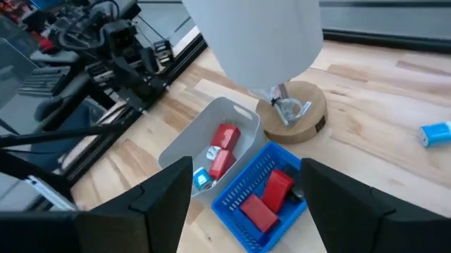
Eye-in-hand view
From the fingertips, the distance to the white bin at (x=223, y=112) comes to 409 millimeters.
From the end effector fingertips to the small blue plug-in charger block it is 364 millimeters.
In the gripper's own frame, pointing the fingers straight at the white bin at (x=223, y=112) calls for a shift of 17 millimeters to the left and 93 millimeters down.
